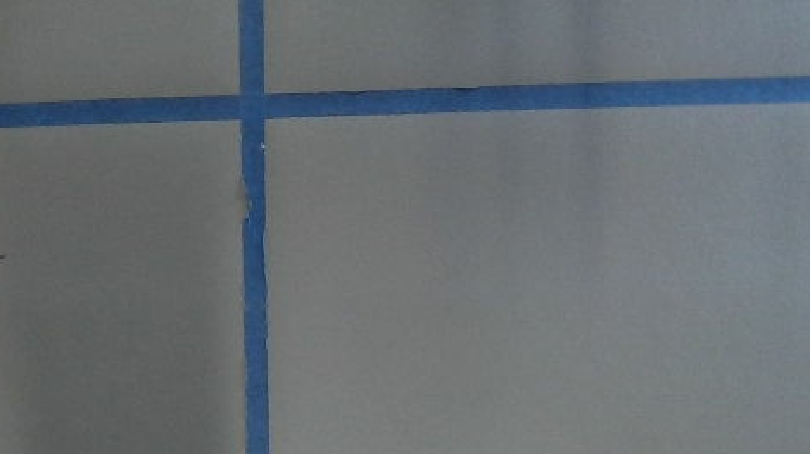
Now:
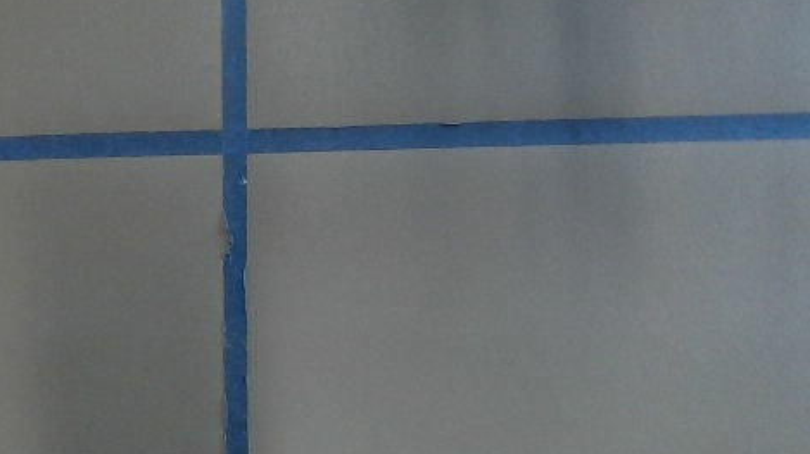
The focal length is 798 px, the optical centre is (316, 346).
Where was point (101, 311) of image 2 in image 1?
[121, 276]
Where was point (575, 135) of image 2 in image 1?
[588, 99]
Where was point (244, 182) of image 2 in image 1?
[262, 147]
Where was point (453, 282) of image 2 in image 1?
[469, 244]
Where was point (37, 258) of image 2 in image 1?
[56, 224]
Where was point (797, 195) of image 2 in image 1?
[801, 157]
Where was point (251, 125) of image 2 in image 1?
[269, 90]
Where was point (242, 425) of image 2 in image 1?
[263, 387]
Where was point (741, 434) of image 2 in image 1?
[746, 389]
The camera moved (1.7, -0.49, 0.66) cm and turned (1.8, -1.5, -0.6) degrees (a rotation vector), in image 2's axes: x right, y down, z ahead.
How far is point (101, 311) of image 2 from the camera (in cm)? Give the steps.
Same point in image 1: (121, 276)
Lens distortion: small
Without the rotation = (121, 276) rotated by (-1.8, 1.5, 0.6) degrees = (144, 300)
Parallax in x = 144 - 101 = 43 px
Pixels from centre = 144 - 316 = -172 px
Depth = (focal length × move right - pixels from centre × move ahead) / parallax = (798 × 1.7 - (-172) × 0.66) / 43 = (1356.6 - (-113.52)) / 43 = 1470.12 / 43 = 34.2 cm
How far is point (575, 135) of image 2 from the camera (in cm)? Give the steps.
Same point in image 1: (588, 99)
Lens distortion: small
Without the rotation = (588, 99) rotated by (-1.8, 1.5, 0.6) degrees = (611, 127)
Parallax in x = 611 - 575 = 36 px
Pixels from centre = 611 - 316 = 295 px
Depth = (focal length × move right - pixels from centre × move ahead) / parallax = (798 × 1.7 - 295 × 0.66) / 36 = (1356.6 - 194.7) / 36 = 1161.9 / 36 = 32.3 cm
